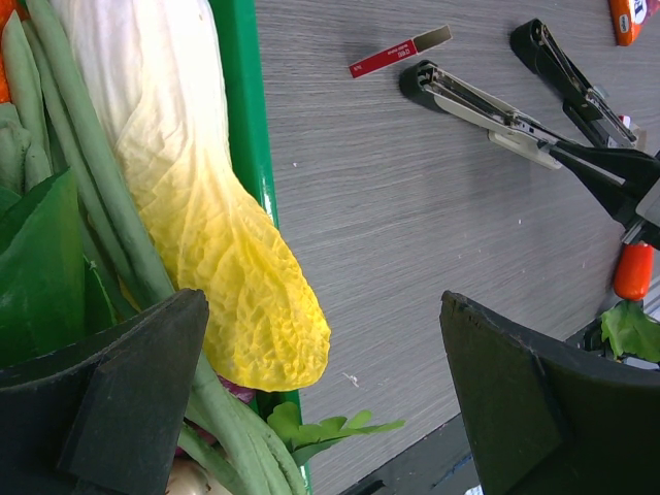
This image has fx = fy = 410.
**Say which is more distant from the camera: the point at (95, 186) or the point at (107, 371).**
The point at (95, 186).

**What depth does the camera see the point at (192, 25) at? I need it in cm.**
Roughly 18.2 cm.

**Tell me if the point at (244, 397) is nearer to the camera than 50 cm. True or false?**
True.

